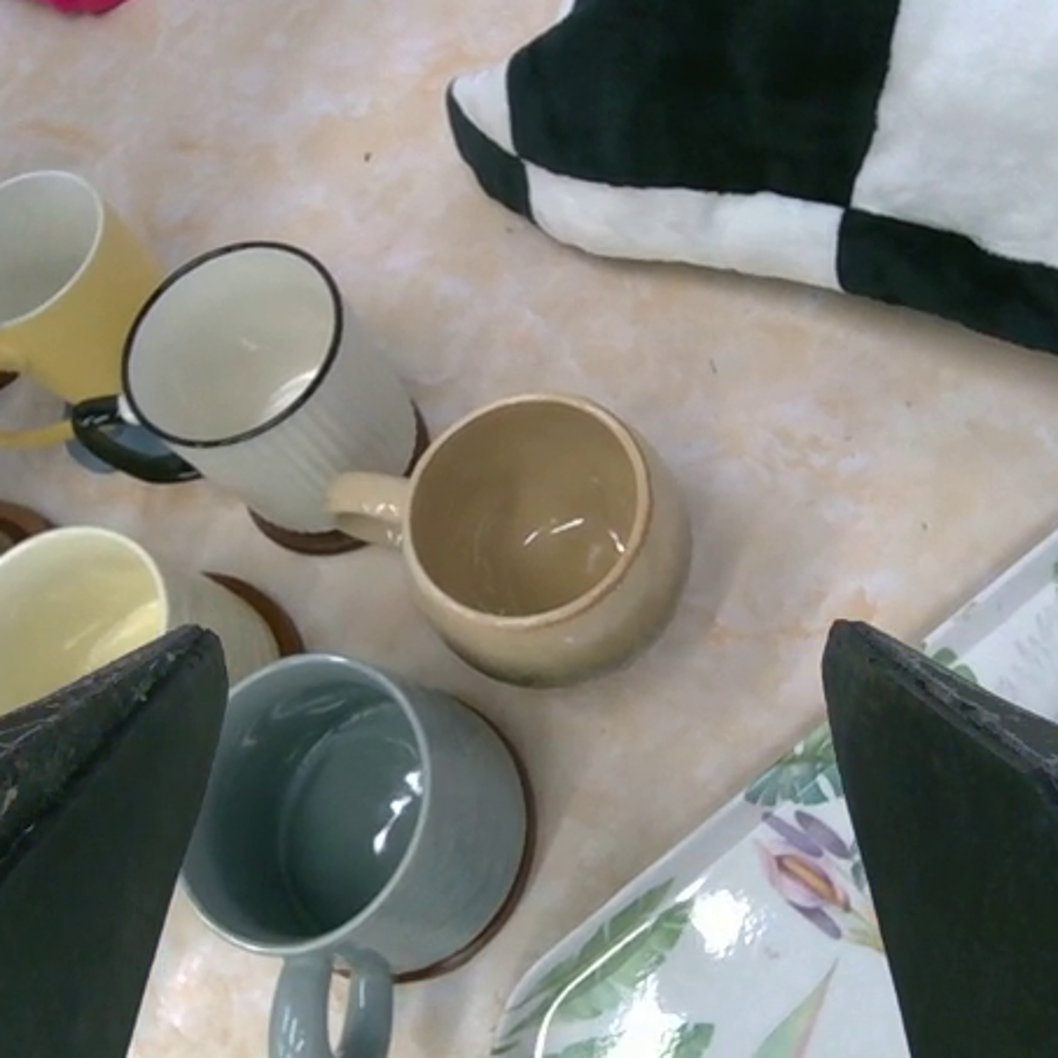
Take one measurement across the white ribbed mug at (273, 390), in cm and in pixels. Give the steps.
Actual span ≈ 8.6 cm
Endpoints: (214, 482), (338, 293)
Span in pixels = sqrt((338 - 214)^2 + (482 - 293)^2) = 226 px
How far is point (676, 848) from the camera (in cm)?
35.7
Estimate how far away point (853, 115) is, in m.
0.354
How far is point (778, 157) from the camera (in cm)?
38.1
